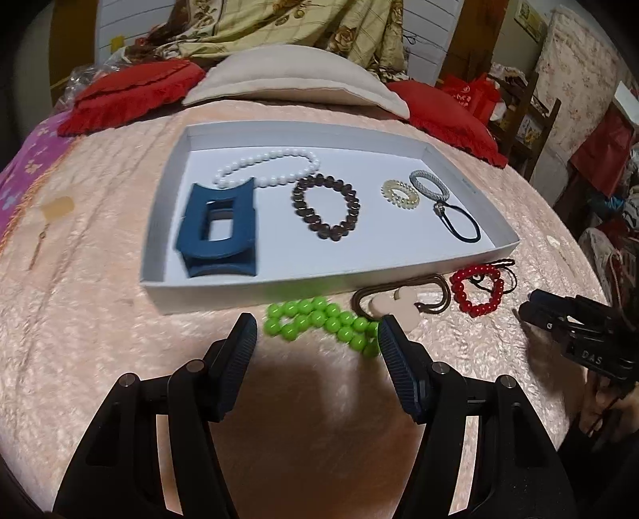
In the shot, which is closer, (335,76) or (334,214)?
(334,214)

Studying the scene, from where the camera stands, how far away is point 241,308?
0.139 m

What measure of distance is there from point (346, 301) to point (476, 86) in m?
1.425

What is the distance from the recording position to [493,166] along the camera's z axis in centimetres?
47.5

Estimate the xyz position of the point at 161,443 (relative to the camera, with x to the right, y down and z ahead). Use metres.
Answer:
(-0.078, 0.091, 0.080)

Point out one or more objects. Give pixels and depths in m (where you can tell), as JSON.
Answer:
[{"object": "beige pillow", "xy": [295, 79], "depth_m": 0.349}, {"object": "brown bead bracelet", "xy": [325, 207]}, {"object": "white tray", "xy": [247, 285], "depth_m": 0.119}, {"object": "coil hair tie", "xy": [399, 193]}, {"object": "white bead bracelet", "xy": [268, 163]}, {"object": "green bead bracelet", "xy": [319, 323]}]

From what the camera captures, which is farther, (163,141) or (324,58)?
(324,58)

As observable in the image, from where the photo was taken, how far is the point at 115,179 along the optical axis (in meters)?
0.191

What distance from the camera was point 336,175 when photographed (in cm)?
24.7

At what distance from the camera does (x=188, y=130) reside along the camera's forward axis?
0.716 ft

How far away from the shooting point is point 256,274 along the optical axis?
15.5 cm

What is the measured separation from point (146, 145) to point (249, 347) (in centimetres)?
30.5

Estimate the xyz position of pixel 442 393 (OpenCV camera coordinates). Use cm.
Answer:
(4.0, 4.1, 6.2)

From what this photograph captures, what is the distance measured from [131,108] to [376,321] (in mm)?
473

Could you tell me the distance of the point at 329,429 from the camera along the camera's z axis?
105mm

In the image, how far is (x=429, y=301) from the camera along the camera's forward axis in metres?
0.169

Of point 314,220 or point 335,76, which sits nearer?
point 314,220

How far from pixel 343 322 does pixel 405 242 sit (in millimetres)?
101
